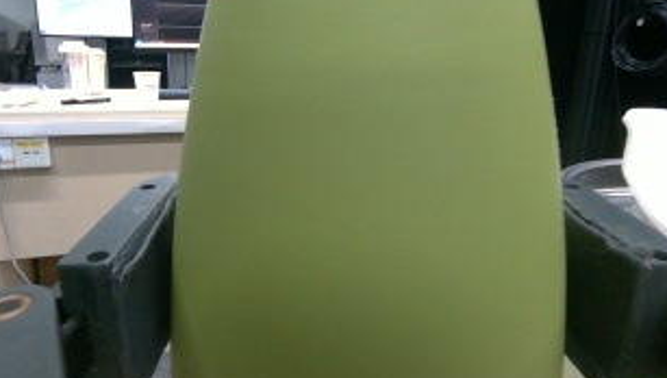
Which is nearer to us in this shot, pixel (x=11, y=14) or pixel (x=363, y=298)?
Pixel (x=363, y=298)
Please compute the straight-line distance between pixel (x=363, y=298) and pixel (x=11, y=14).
4.876 m
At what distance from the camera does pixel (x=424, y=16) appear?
0.063 m
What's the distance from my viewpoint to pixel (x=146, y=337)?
0.075 m
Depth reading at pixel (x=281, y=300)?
0.064 m
